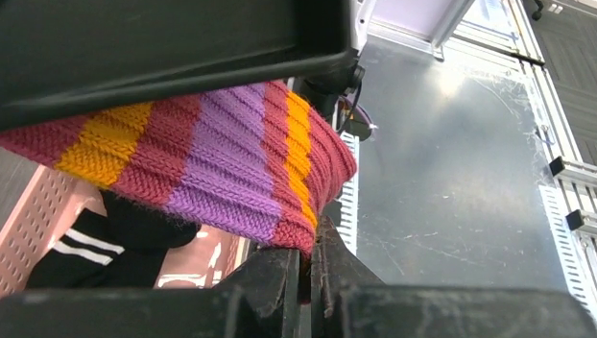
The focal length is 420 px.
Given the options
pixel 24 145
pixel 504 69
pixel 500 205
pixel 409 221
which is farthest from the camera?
pixel 504 69

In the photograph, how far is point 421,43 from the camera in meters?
0.862

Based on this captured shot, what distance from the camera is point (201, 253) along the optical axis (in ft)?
1.578

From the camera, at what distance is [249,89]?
0.126 metres

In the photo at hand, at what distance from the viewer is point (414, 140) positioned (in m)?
0.690

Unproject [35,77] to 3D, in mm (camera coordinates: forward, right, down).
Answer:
(68, -43, -15)

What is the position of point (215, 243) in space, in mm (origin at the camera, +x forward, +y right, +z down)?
(493, -98, 88)

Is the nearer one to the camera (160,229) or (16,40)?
(16,40)

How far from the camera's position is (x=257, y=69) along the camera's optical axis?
0.084m

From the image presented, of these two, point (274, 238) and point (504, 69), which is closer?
point (274, 238)

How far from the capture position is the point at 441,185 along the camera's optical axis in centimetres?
64.6

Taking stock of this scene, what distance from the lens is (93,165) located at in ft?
0.300

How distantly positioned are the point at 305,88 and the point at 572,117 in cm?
255.6

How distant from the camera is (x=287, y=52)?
0.090m

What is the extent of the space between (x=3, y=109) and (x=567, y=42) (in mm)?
3816

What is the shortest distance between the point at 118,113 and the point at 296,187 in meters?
0.051

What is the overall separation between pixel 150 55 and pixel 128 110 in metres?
0.023

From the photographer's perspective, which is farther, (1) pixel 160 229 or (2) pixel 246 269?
(1) pixel 160 229

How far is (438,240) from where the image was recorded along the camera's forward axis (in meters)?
0.584

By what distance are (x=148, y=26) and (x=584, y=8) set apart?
4.881ft

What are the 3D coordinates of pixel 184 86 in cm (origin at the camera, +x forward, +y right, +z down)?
(8.0, -2.2, -1.6)

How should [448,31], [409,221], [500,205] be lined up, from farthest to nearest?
1. [448,31]
2. [500,205]
3. [409,221]

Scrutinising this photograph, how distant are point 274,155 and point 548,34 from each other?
3.683m
